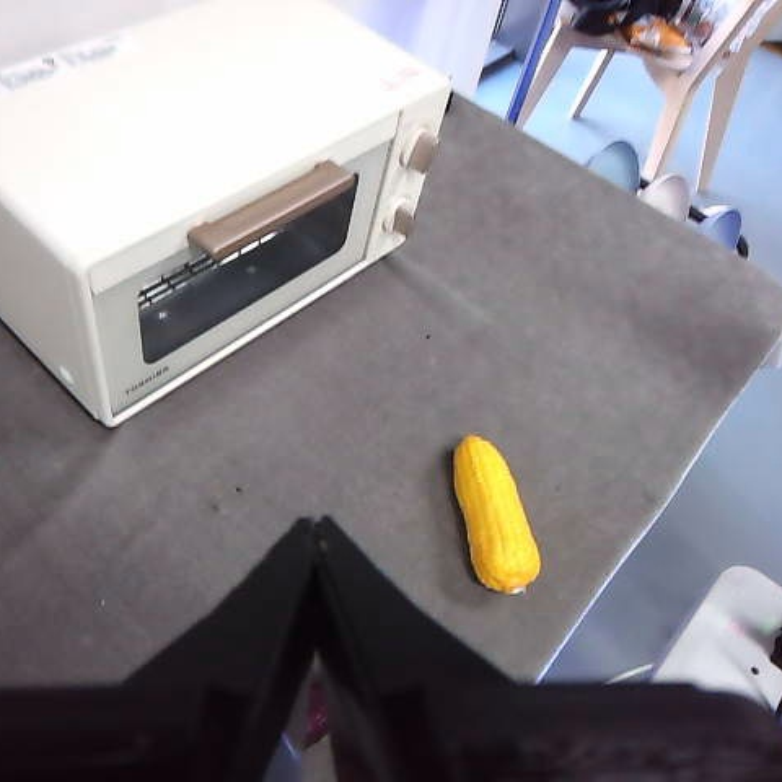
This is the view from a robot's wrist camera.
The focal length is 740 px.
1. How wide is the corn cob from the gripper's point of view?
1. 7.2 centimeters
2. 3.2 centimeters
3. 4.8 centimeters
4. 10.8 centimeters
3
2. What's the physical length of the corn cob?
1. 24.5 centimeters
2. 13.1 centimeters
2
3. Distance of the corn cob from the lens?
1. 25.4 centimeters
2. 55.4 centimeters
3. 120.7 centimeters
2
